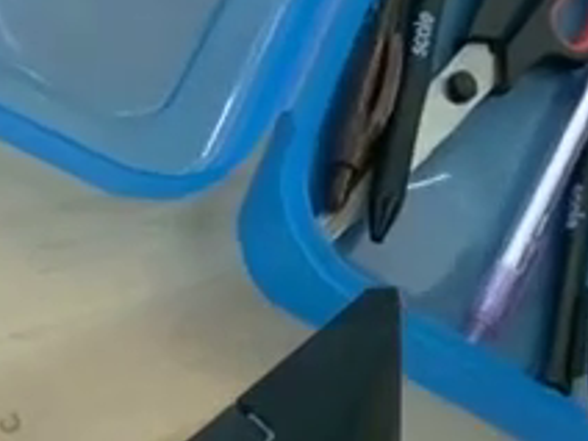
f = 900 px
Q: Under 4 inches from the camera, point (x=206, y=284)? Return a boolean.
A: False
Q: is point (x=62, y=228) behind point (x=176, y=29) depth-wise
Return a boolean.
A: False
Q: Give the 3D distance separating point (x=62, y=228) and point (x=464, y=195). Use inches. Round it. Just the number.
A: 5
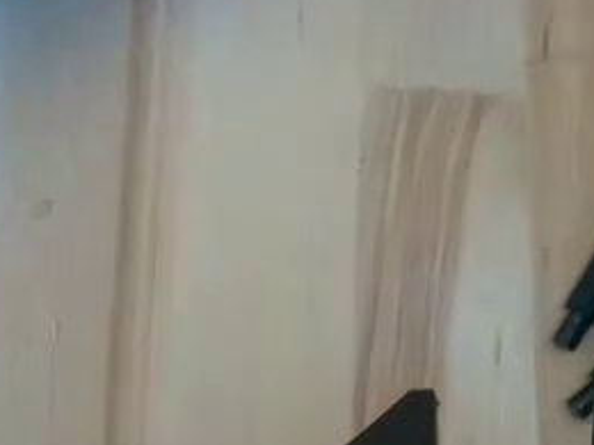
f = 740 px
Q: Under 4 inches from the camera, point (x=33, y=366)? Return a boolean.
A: False
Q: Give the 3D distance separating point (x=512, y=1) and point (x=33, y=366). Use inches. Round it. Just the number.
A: 6
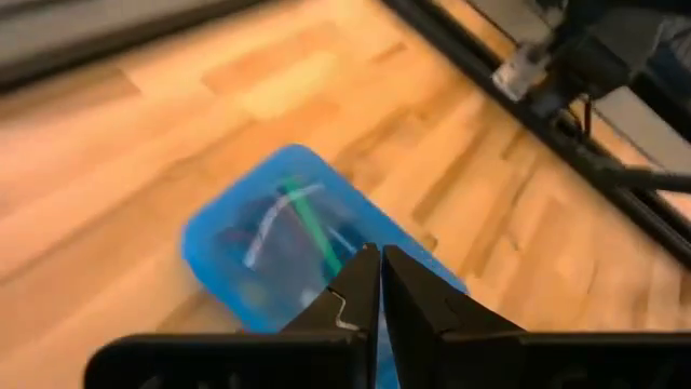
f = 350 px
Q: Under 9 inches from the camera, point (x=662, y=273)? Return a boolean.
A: False
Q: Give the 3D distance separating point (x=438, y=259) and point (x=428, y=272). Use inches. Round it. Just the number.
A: 12
